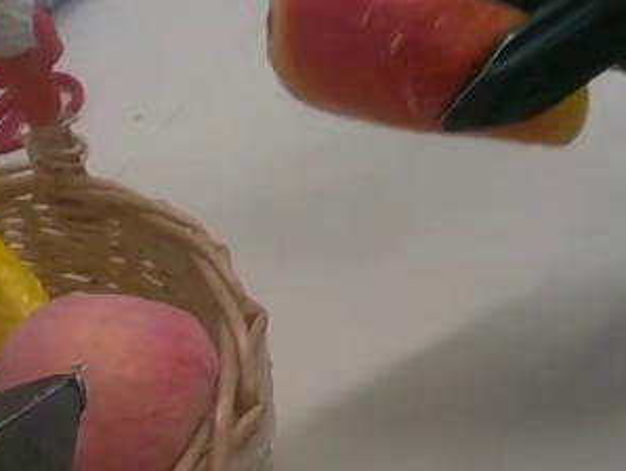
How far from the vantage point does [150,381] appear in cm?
20.5

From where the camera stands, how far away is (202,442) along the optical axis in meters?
0.195

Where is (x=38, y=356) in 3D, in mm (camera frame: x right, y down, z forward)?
(-71, 31, 210)

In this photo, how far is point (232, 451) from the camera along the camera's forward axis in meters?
0.195

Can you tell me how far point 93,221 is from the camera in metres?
0.299

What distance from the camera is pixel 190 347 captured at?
21.7cm

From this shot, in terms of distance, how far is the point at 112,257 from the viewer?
30.4 centimetres

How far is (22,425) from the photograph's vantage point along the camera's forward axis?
7.8 centimetres

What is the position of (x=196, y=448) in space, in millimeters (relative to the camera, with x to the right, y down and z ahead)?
(-28, 51, 193)

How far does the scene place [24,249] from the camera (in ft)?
1.003

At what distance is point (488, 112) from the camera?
0.792 feet

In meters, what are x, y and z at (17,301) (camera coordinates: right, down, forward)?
(-0.097, 0.022, 0.267)
